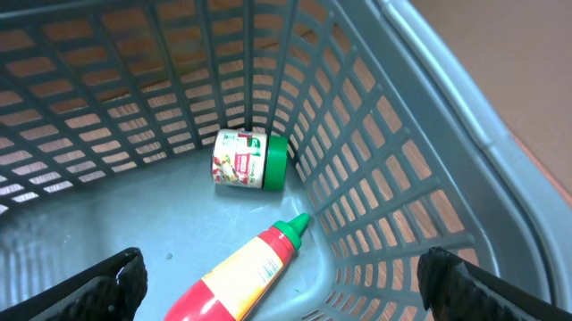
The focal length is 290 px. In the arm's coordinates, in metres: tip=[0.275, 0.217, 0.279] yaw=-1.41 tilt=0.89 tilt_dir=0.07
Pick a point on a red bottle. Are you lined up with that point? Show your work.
Red bottle: at (221, 298)
Spot straight below the gripper: (261, 283)
Offset right in the image ≈ -0.038 m
Offset up in the image ≈ -0.013 m
Image right, in the arm's axes = (cos(yaw), sin(yaw)) = (cos(-1.41), sin(-1.41)) = (0.160, -0.987)
Image up, in the arm's axes = (-sin(yaw), cos(yaw)) = (0.987, 0.160)
Move = offset right × image right + offset up × image up = -0.038 × (0.160, -0.987) + (-0.013) × (0.987, 0.160) = (-0.019, 0.035) m
Target = tip + move = (0.275, 0.217) + (-0.019, 0.035) = (0.256, 0.252) m
Distance to move = √((-0.019)² + 0.035²) = 0.040 m
Lined up (within 0.02 m)? 0.040 ≥ 0.02, so no
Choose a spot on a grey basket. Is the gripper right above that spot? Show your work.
Grey basket: at (266, 85)
Spot straight below the gripper: (261, 283)
Offset right in the image ≈ -0.005 m
Offset up in the image ≈ 0.197 m
Image right, in the arm's axes = (cos(yaw), sin(yaw)) = (cos(-1.41), sin(-1.41)) = (0.160, -0.987)
Image up, in the arm's axes = (-sin(yaw), cos(yaw)) = (0.987, 0.160)
Move = offset right × image right + offset up × image up = -0.005 × (0.160, -0.987) + 0.197 × (0.987, 0.160) = (0.194, 0.036) m
Target = tip + move = (0.275, 0.217) + (0.194, 0.036) = (0.469, 0.253) m
Distance to move = √(0.194² + 0.036²) = 0.197 m
Lined up (within 0.02 m)? 0.197 ≥ 0.02, so no
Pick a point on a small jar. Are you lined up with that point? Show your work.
Small jar: at (248, 161)
Spot straight below the gripper: (261, 283)
Offset right in the image ≈ -0.020 m
Offset up in the image ≈ 0.126 m
Image right, in the arm's axes = (cos(yaw), sin(yaw)) = (cos(-1.41), sin(-1.41)) = (0.160, -0.987)
Image up, in the arm's axes = (-sin(yaw), cos(yaw)) = (0.987, 0.160)
Move = offset right × image right + offset up × image up = -0.020 × (0.160, -0.987) + 0.126 × (0.987, 0.160) = (0.121, 0.040) m
Target = tip + move = (0.275, 0.217) + (0.121, 0.040) = (0.396, 0.257) m
Distance to move = √(0.121² + 0.040²) = 0.127 m
Lined up (within 0.02 m)? 0.127 ≥ 0.02, so no
